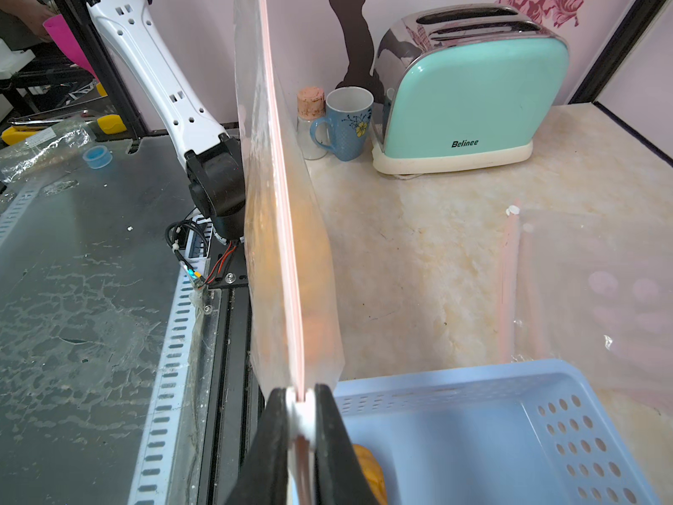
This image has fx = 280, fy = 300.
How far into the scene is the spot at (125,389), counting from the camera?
31.2 centimeters
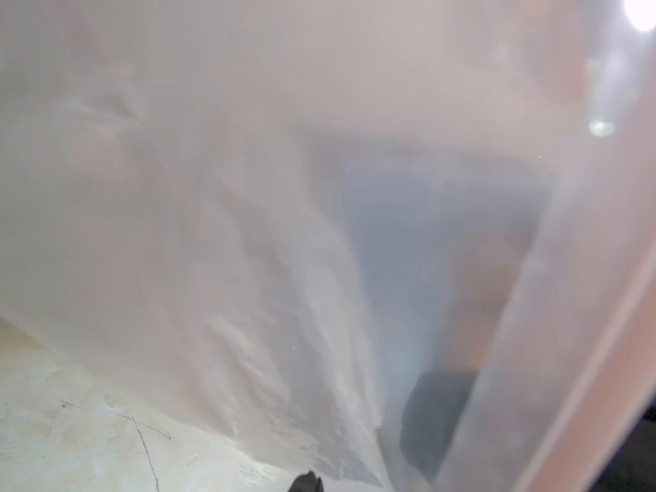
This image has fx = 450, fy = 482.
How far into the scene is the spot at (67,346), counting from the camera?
24.3 centimeters
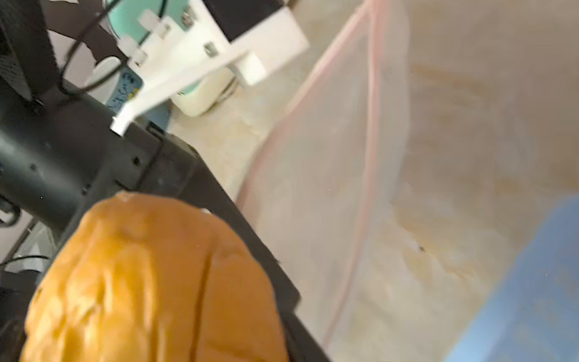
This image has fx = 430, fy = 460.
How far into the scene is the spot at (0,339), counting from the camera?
7.8 centimeters
